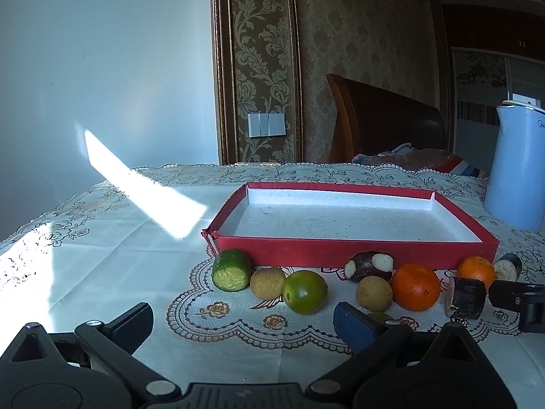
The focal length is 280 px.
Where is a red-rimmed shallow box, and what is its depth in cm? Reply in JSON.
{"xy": [285, 224], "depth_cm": 36.2}
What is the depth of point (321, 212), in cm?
39.1
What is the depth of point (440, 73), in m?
1.957
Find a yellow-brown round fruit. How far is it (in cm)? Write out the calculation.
Location: (266, 281)
Opposite edges: (250, 286), (283, 281)
Size in pixels = sqrt((283 - 250)^2 + (286 - 281)^2) = 33 px
Real size ≈ 2.7 cm
Depth = focal length * real size / size in pixels = 280 * 2.7 / 33 = 22.9 cm
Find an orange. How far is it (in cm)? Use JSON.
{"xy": [414, 283], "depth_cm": 18.7}
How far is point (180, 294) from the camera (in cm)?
23.5
